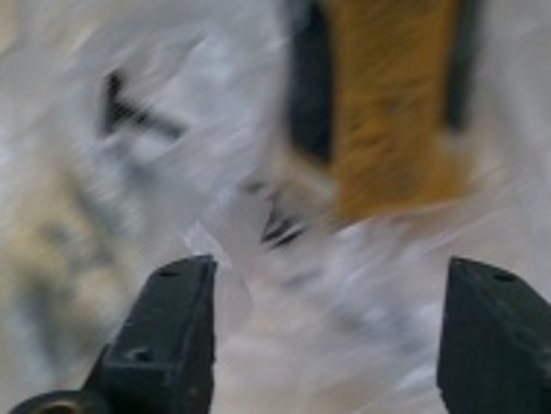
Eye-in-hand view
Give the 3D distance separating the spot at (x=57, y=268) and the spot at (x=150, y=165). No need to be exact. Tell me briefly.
Straight line: 38 millimetres.
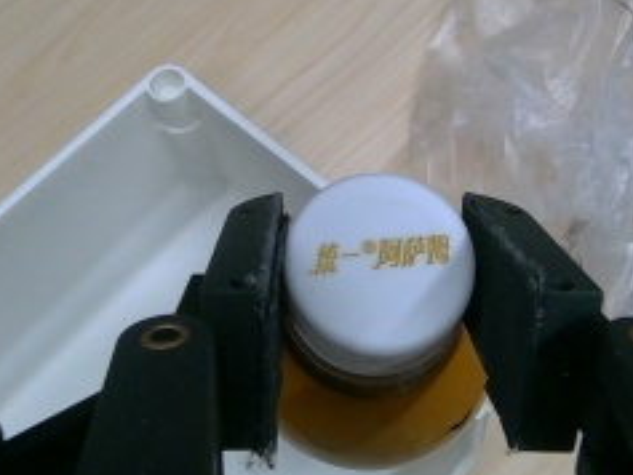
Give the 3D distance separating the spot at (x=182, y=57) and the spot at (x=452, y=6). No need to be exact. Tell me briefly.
Straight line: 171 millimetres.
